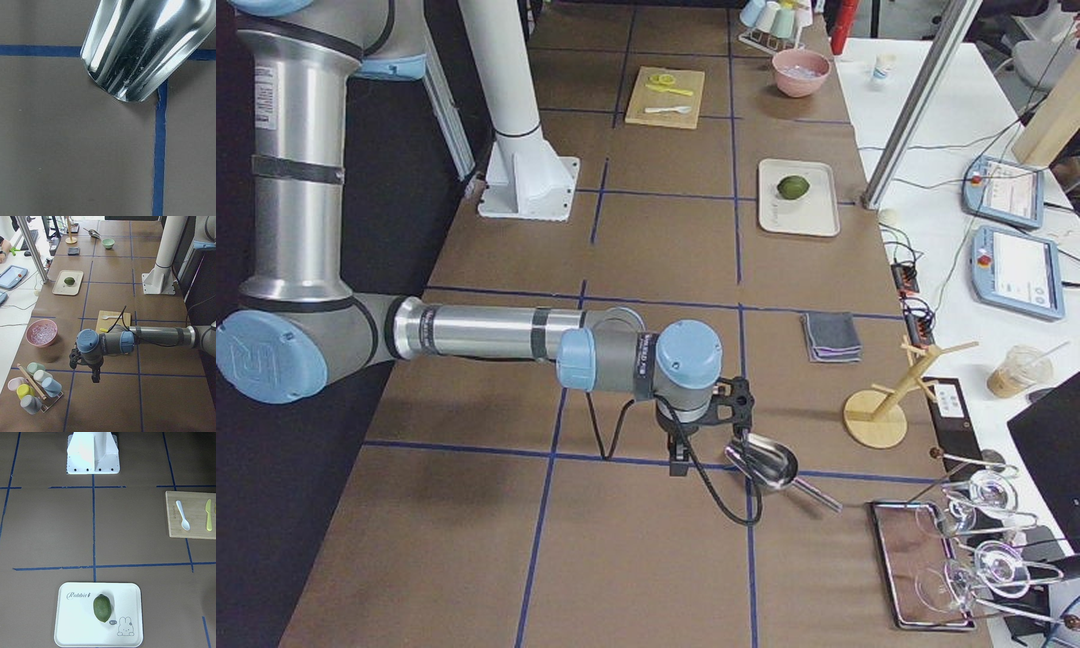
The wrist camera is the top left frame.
1. What distance separates the surface at <86, 78> from the metal scoop at pixel <156, 22>, in cm? Answer in a sentence.
As the crow flies, the surface at <86, 78> to the metal scoop at pixel <156, 22> is 8.5 cm.
2. Let me check the distance from the surface at <94, 27> to the surface at <139, 188>. Measure in cm. Answer in a sentence.
Measured in 3D, the distance from the surface at <94, 27> to the surface at <139, 188> is 15.0 cm.
3. 40 cm — is the metal scoop at pixel <156, 22> closer than that to the camera? Reply YES or NO.
YES.
4. If you stretched a string from the surface at <161, 47> straight to the surface at <71, 185>, how long would it be, in cm? Answer in a sentence.
The vector from the surface at <161, 47> to the surface at <71, 185> has a length of 15.3 cm.
5. Compute the depth of the surface at <38, 206> in camera coordinates. Measure in cm. Answer in a sentence.
Seen from the camera, the surface at <38, 206> lies at a depth of 35.4 cm.
6. what is distance of the surface at <139, 188> to the camera
Measure in cm. Answer in a sentence.
The z-distance from the camera to the surface at <139, 188> is 33.6 cm.
